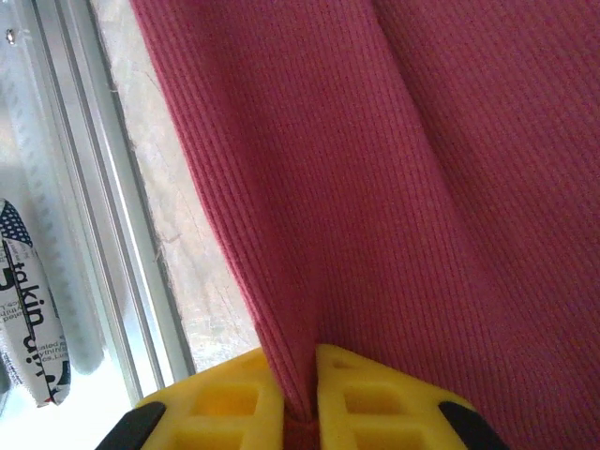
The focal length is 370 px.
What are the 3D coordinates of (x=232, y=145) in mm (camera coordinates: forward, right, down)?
(78, -13, -17)

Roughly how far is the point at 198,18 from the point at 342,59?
40 mm

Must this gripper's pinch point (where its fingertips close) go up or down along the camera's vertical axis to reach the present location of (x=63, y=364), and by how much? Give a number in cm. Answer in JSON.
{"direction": "down", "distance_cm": 6.3}

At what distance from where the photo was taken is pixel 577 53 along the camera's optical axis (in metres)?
0.086

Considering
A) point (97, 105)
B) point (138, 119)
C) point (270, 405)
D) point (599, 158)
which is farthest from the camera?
point (97, 105)

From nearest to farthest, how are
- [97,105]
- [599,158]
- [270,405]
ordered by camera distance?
[270,405] < [599,158] < [97,105]

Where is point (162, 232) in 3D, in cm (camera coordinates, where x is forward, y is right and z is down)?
(18.7, -6.7, 0.3)

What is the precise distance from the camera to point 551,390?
0.094 m

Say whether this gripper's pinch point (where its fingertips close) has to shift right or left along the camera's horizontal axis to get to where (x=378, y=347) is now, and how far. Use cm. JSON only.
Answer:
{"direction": "right", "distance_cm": 2.1}

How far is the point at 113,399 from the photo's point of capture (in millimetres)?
252

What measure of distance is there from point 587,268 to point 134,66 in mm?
198

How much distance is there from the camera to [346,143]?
10.4 cm

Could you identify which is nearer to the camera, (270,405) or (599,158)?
(270,405)

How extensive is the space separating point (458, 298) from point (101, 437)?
299 mm

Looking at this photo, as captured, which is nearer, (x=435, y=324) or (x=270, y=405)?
(x=270, y=405)

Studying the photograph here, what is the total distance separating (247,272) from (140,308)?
0.163m

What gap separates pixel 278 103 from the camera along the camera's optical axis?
0.102m

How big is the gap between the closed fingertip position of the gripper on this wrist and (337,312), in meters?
0.017

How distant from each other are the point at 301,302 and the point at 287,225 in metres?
0.020

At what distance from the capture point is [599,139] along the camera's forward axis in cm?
8.7

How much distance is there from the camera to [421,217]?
0.098m

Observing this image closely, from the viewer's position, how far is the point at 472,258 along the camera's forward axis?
3.85 inches

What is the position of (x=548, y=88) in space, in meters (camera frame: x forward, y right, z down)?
(0.090, 0.063, -0.034)

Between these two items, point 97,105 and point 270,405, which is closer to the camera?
point 270,405

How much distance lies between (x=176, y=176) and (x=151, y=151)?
2.4cm

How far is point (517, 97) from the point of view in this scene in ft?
0.306

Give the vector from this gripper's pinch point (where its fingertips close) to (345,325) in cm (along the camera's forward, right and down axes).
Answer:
(0.9, 1.2, -0.8)
